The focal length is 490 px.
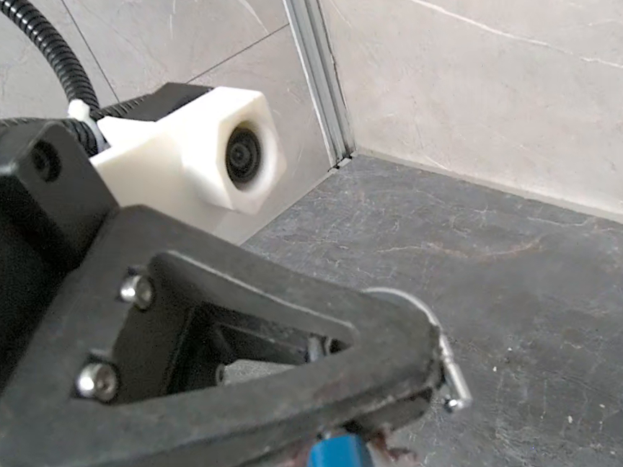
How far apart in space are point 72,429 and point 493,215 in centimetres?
53.4

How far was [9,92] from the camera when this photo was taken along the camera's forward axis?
1.876 feet

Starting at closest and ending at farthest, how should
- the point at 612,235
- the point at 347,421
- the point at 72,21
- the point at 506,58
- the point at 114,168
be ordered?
1. the point at 347,421
2. the point at 114,168
3. the point at 612,235
4. the point at 506,58
5. the point at 72,21

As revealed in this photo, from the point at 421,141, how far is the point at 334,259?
0.757 feet

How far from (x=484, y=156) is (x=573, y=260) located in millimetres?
205

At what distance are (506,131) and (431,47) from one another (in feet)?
0.433

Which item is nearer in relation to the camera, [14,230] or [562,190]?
[14,230]

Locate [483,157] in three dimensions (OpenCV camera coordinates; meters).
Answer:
(0.224, -0.089, 0.624)

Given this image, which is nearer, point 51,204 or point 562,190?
point 51,204

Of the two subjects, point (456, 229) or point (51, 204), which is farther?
point (456, 229)

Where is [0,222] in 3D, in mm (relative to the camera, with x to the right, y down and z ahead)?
(-60, -1, 103)

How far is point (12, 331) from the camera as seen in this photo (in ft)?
0.330

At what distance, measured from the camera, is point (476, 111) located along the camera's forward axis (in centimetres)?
60.0

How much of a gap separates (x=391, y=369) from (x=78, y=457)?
0.055 metres

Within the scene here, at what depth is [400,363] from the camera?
0.093 meters

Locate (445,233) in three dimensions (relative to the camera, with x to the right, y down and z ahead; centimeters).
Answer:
(15.7, 0.3, 55.4)

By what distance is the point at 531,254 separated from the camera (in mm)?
481

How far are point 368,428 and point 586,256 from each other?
1.458 ft

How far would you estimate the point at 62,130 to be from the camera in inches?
4.45

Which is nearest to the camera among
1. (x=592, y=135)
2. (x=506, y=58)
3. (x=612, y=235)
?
(x=612, y=235)

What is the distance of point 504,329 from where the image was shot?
0.420 m

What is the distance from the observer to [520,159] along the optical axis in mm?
580

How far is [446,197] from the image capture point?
23.94 inches
